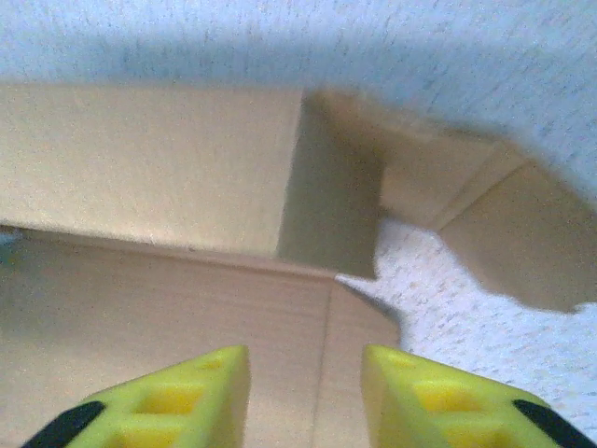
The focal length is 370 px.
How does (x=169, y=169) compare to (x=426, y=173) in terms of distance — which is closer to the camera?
(x=169, y=169)

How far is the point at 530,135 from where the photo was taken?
239 mm

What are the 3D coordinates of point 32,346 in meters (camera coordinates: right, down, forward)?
(-0.216, 0.096, 0.292)

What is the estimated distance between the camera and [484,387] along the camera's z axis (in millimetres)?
67

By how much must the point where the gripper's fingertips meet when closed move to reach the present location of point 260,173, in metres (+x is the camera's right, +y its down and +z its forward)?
(-0.012, -0.050, 0.009)

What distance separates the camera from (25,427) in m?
0.28

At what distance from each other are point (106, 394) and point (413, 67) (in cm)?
26.9

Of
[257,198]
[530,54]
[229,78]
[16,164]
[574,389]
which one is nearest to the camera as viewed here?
[257,198]

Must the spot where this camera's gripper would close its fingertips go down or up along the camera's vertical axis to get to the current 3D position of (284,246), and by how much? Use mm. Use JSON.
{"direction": "up", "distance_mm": 29}

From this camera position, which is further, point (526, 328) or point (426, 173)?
point (526, 328)

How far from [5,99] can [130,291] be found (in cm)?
18.0

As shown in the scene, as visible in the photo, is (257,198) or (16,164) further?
(16,164)

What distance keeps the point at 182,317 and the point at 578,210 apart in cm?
24.7

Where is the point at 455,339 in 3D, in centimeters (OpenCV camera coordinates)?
(10.0, 7.1, 23.2)

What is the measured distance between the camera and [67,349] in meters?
0.28

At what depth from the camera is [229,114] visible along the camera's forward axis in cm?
10.9

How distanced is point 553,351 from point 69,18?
463 millimetres

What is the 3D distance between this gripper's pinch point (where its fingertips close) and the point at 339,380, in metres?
0.17

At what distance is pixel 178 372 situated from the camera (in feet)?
0.24

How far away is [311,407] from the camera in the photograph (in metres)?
0.24

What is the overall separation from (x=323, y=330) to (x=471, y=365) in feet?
0.32

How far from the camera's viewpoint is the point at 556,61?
0.792ft

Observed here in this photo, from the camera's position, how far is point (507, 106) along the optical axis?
24.4 centimetres

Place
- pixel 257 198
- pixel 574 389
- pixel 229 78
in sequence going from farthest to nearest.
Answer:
pixel 229 78 → pixel 574 389 → pixel 257 198

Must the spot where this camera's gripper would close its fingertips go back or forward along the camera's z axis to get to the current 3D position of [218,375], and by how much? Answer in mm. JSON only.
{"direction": "back", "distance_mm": 20}

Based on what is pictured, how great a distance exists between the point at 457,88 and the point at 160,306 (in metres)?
0.27

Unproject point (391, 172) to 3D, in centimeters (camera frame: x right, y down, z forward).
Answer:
(3.7, -2.2, 14.7)
